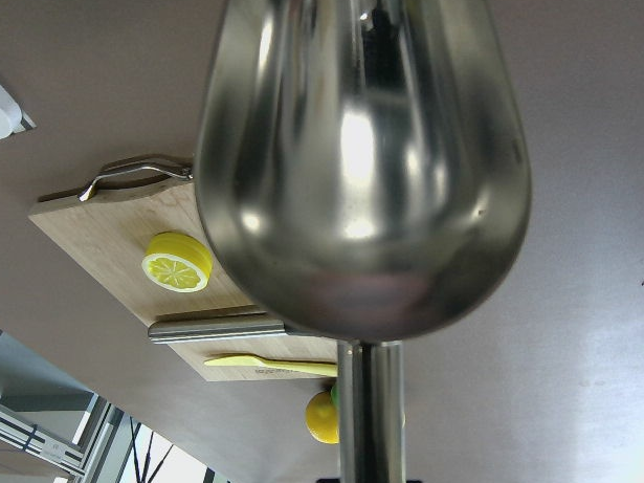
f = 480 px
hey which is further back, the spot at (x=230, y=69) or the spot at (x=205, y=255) Probably the spot at (x=205, y=255).
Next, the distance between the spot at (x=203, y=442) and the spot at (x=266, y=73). 0.927 meters or so.
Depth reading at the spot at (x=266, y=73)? That's 0.113 meters.
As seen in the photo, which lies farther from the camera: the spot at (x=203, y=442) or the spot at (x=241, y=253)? The spot at (x=203, y=442) is more distant.
